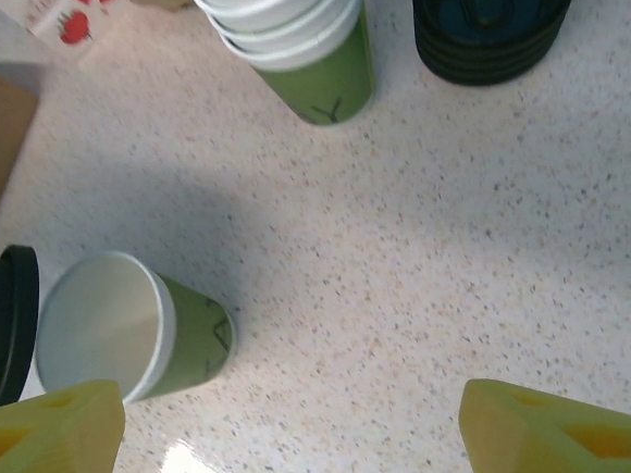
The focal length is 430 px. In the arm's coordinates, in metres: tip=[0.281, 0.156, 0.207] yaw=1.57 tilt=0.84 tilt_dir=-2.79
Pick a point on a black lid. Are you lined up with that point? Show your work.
Black lid: at (492, 26)
Spot straight below the gripper: (400, 388)
Gap right in the picture ≈ 0.079 m
Gap up in the picture ≈ 0.210 m
Picture right, in the arm's axes = (cos(yaw), sin(yaw)) = (cos(1.57), sin(1.57)) = (0.001, 1.000)
Picture up, in the arm's axes = (-sin(yaw), cos(yaw)) = (-1.000, 0.001)
Move = gap right × picture right + gap up × picture up = 0.079 × (0.001, 1.000) + 0.210 × (-1.000, 0.001) = (-0.210, 0.079) m
Goal = tip + move = (0.281, 0.156) + (-0.210, 0.079) = (0.071, 0.235) m
Length of the move = √((-0.210)² + 0.079²) = 0.224 m
Lined up (within 0.02 m)? 0.224 ≥ 0.02, so no
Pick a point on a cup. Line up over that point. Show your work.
Cup: at (120, 322)
Spot straight below the gripper: (400, 388)
Gap right in the picture ≈ -0.127 m
Gap up in the picture ≈ 0.034 m
Picture right, in the arm's axes = (cos(yaw), sin(yaw)) = (cos(1.57), sin(1.57)) = (0.001, 1.000)
Picture up, in the arm's axes = (-sin(yaw), cos(yaw)) = (-1.000, 0.001)
Move = gap right × picture right + gap up × picture up = -0.127 × (0.001, 1.000) + 0.034 × (-1.000, 0.001) = (-0.034, -0.127) m
Goal = tip + move = (0.281, 0.156) + (-0.034, -0.127) = (0.247, 0.029) m
Length of the move = √((-0.034)² + (-0.127)²) = 0.131 m
Lined up before moving (within 0.02 m)? 0.131 ≥ 0.02, so no
